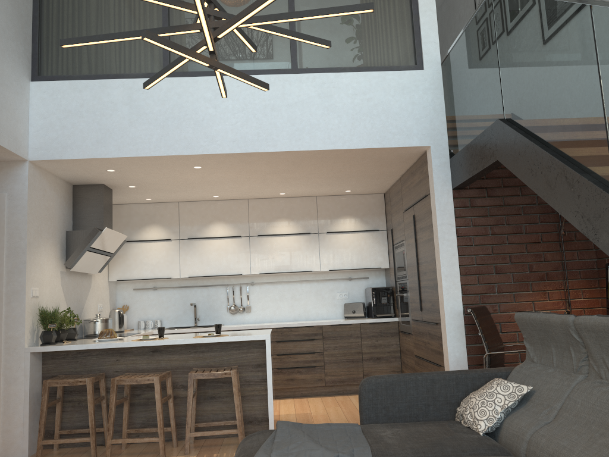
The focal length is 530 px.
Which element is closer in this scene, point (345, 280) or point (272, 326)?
point (272, 326)

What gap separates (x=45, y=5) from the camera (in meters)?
4.70

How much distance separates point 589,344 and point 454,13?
21.5ft

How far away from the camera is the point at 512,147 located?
3386 millimetres

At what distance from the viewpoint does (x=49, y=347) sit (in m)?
4.26

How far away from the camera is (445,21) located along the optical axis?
8.17m

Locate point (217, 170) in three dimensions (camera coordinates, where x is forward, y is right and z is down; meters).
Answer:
(5.11, -0.84, -0.56)

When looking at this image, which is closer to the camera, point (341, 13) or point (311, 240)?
point (341, 13)

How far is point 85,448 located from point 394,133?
371 centimetres

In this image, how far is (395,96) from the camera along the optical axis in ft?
15.4

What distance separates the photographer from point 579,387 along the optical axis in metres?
2.42

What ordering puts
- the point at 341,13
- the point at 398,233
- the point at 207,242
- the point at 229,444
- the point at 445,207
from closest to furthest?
1. the point at 341,13
2. the point at 229,444
3. the point at 445,207
4. the point at 398,233
5. the point at 207,242

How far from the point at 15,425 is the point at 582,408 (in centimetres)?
405

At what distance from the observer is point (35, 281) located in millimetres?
4489

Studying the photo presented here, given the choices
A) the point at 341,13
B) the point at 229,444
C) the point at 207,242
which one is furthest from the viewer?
the point at 207,242

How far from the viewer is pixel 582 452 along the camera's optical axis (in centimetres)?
206

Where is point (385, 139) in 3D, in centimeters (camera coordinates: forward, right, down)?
(462, 71, -78)

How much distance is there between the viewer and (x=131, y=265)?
6431 millimetres

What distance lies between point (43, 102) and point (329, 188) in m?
3.12

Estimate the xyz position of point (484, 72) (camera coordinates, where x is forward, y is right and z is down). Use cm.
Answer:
(388, 133, -115)

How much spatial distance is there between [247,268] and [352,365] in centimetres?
171

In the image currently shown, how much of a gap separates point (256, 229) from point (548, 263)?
3381 mm

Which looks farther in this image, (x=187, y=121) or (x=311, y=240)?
(x=311, y=240)
